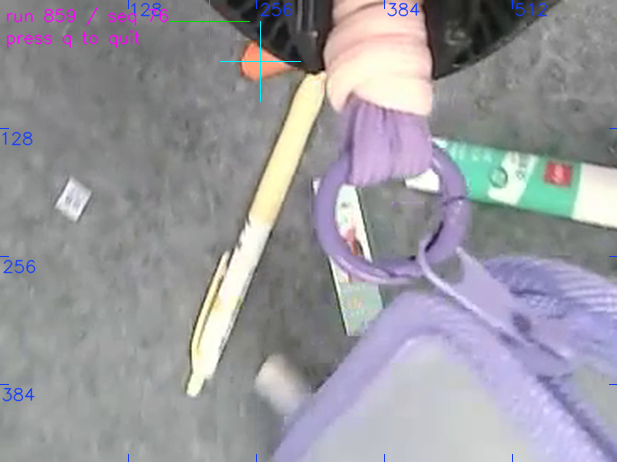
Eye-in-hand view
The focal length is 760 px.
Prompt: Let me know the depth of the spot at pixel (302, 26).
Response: I'd say 12.8 centimeters.

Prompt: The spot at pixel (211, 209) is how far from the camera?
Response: The camera is 32.3 centimeters from the spot at pixel (211, 209).

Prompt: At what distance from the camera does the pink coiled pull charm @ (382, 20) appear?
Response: Depth: 13.2 centimeters.

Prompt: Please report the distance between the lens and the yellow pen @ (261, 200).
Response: Roughly 31.2 centimeters from the viewpoint.

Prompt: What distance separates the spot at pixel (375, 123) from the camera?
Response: Somewhere near 13.3 centimeters.

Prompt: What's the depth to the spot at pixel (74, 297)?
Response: It's 34.6 centimeters away.

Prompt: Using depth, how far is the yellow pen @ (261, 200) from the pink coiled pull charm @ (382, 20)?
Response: Roughly 18.4 centimeters.

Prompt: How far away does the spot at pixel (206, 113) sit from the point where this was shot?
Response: Depth: 31.9 centimeters.

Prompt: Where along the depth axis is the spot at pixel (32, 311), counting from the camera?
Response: About 35.3 centimeters from the camera.

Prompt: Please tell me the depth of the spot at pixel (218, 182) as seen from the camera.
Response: About 32.1 centimeters.

